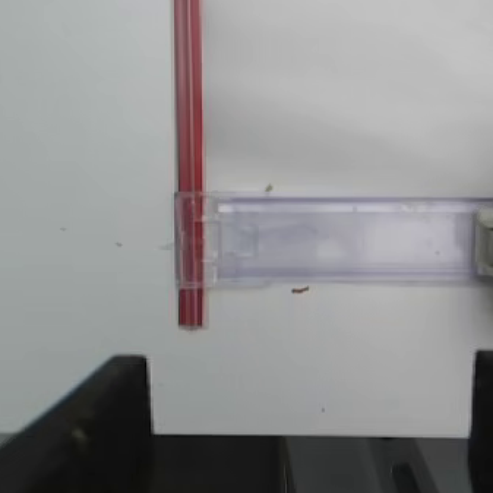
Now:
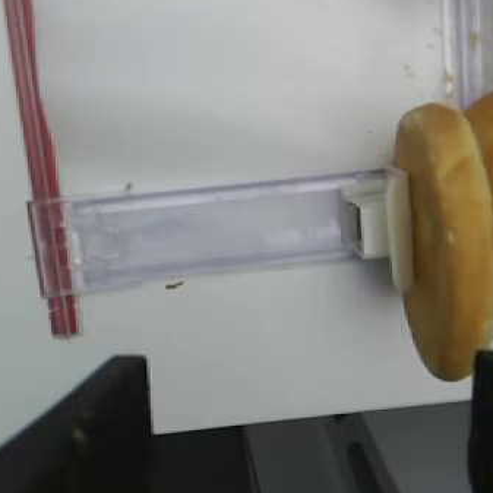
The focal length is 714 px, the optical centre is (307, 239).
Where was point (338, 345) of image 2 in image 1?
[453, 368]
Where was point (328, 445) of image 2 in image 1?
[371, 463]
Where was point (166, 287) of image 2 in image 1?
[291, 291]
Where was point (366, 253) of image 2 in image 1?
out of view
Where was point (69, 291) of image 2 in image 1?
[200, 285]
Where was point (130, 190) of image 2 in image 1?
[271, 192]
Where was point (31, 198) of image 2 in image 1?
[176, 189]
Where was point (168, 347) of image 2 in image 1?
[283, 351]
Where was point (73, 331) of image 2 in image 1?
[199, 323]
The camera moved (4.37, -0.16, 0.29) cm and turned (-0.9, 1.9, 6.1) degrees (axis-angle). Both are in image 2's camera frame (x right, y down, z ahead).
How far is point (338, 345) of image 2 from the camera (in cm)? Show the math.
In image 1: (453, 368)
Lens distortion: small
With the camera's turn undone = (453, 368) rotated by (0.9, -1.9, -6.1) degrees = (440, 341)
Shift in x = 440 − 338 = 102 px
Pixels from centre = 440 − 307 = 133 px
Depth = (focal length × move right − pixels from centre × move ahead) / shift = (714 × 4.37 − 133 × 0.29) / 102 = (3120.18 − 38.57) / 102 = 3081.61 / 102 = 30.2 cm
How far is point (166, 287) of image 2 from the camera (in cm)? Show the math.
In image 1: (291, 291)
Lens distortion: small
With the camera's turn undone = (291, 291) rotated by (0.9, -1.9, -6.1) degrees = (272, 282)
Shift in x = 272 − 166 = 106 px
Pixels from centre = 272 − 307 = -35 px
Depth = (focal length × move right − pixels from centre × move ahead) / shift = (714 × 4.37 − (-35) × 0.29) / 106 = (3120.18 − (-10.15)) / 106 = 3130.33 / 106 = 29.5 cm
